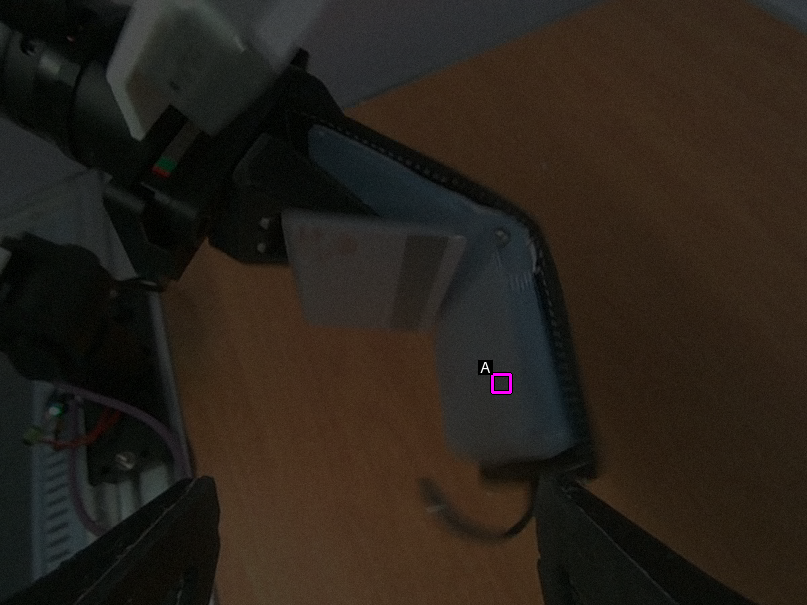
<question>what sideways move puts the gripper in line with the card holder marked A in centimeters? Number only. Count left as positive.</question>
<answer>-3.7</answer>
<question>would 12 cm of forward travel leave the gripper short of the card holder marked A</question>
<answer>no</answer>
